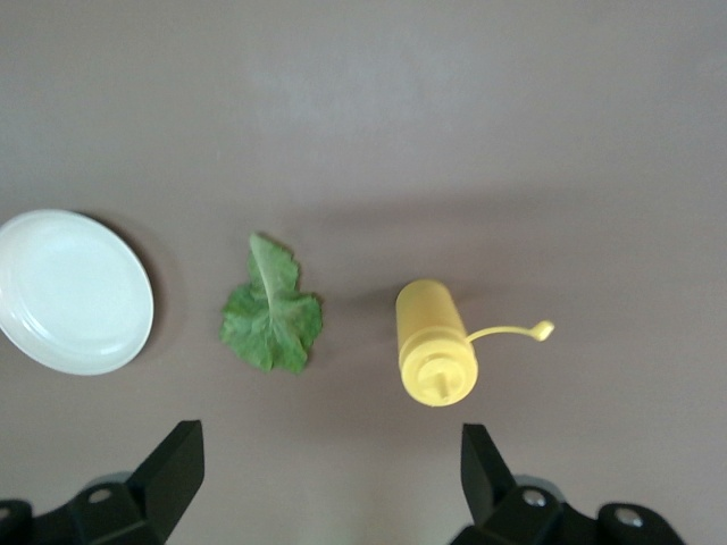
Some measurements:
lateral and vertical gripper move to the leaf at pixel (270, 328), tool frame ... left by 9.7 centimetres, down by 4.4 centimetres
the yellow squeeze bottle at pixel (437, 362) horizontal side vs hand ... right
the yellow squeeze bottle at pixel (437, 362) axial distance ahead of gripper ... 17.9 centimetres
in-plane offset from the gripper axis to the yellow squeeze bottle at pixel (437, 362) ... right by 6.9 centimetres, down by 3.1 centimetres
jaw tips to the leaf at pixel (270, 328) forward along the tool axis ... 34.8 centimetres
